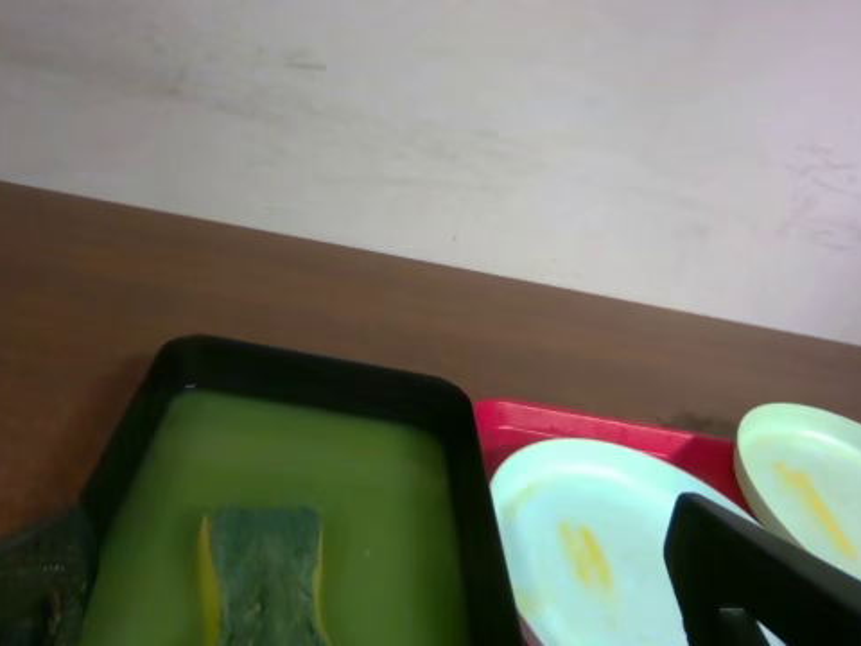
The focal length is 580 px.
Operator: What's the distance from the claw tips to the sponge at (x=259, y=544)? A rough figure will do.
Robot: 183 mm.
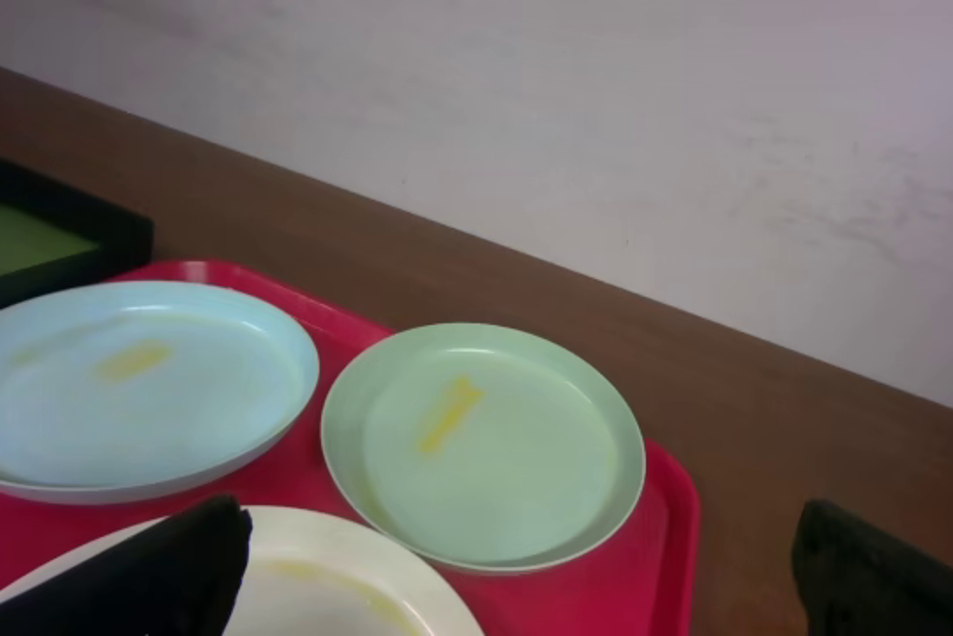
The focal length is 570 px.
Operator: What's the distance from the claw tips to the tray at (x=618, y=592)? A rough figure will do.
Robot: 228 mm.
